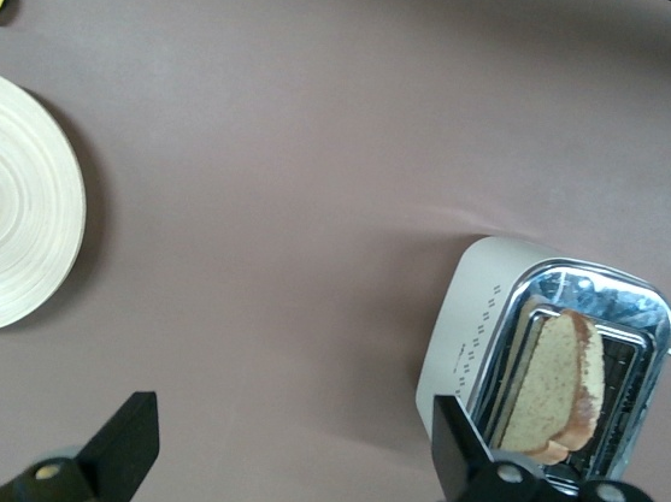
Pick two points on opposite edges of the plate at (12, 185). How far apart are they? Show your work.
Real size: about 26.3 cm
Edges: (13, 84), (13, 322)
Apparent size = 322 - 84 = 238 px
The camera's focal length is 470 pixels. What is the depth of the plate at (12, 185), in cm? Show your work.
Distance from the camera = focal length * real size / apparent size = 470 * 26.3 / 238 = 51.9 cm
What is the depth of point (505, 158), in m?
0.556
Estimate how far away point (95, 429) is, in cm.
58.2
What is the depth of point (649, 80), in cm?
55.0
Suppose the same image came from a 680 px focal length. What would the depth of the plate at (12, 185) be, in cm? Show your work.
Distance from the camera = focal length * real size / apparent size = 680 * 26.3 / 238 = 75.1 cm
